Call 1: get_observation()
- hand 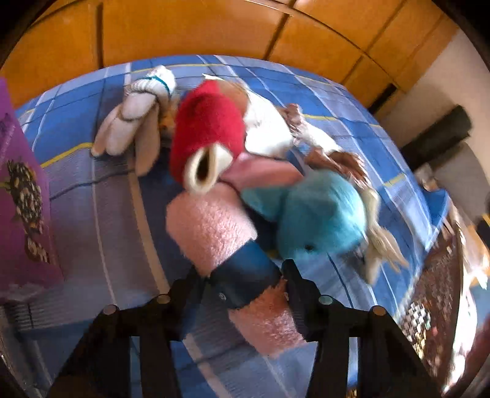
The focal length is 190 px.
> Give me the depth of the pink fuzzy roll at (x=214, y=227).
4.1 inches
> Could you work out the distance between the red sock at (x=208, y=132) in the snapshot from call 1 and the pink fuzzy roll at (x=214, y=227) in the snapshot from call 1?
2.1 inches
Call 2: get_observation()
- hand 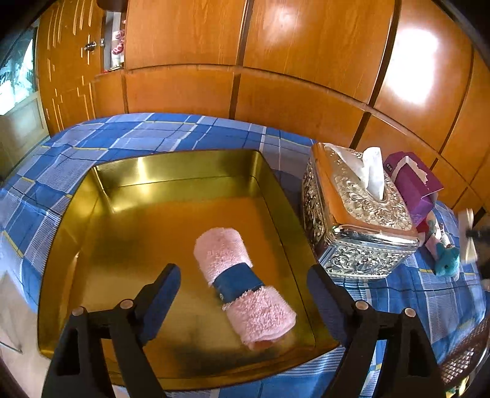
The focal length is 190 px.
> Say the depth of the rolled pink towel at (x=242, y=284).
6.1 inches
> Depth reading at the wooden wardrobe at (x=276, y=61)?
14.3 inches
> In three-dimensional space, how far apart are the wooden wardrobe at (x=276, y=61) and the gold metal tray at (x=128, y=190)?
17.9 inches
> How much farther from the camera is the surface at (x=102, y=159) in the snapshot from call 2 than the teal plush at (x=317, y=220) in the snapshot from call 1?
8.2 inches
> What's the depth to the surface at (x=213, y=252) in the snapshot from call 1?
3.9 inches
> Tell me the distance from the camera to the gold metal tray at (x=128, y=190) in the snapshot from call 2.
10.4 inches
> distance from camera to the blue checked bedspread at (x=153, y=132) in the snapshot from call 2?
15.7 inches
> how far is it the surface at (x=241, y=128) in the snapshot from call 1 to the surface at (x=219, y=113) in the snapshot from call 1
0.7 inches
